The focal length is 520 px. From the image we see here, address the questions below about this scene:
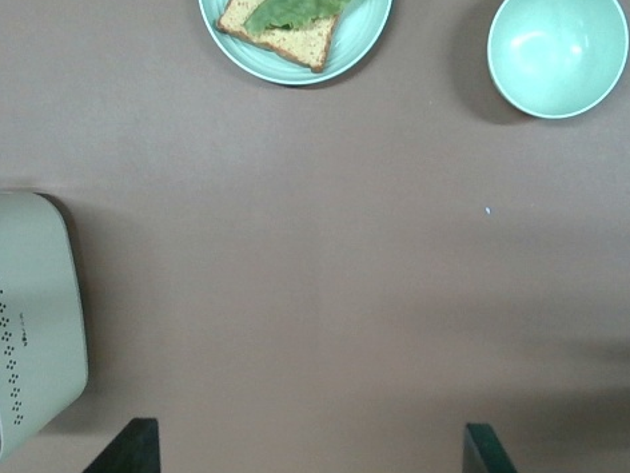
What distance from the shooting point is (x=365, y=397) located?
1.981ft

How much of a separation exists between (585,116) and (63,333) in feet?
1.982

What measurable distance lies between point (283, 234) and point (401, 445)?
290mm

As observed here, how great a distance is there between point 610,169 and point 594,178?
0.064 feet

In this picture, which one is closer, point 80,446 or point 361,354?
point 361,354

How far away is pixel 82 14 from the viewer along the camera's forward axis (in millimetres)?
572

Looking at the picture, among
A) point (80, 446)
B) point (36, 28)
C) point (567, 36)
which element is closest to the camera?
point (567, 36)

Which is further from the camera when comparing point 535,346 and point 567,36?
point 535,346

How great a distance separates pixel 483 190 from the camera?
0.562m

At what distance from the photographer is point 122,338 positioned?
2.025ft

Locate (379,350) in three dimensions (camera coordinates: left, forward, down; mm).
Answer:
(-76, 595, 133)

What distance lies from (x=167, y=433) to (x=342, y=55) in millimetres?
484

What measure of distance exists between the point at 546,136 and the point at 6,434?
1.981 ft

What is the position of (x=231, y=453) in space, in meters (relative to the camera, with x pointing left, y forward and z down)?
(0.101, 0.627, 0.265)

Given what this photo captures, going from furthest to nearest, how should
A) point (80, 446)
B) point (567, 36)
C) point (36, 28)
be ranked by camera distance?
point (80, 446)
point (36, 28)
point (567, 36)

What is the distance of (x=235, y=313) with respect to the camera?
603mm

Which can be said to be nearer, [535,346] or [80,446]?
[535,346]

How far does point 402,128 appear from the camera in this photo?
22.07 inches

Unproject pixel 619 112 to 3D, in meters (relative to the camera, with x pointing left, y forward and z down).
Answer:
(-0.328, 0.540, -0.133)

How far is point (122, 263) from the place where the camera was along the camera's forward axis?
0.605 meters

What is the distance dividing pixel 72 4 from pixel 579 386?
2.322ft

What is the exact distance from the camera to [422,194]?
1.862 feet

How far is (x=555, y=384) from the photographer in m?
0.583
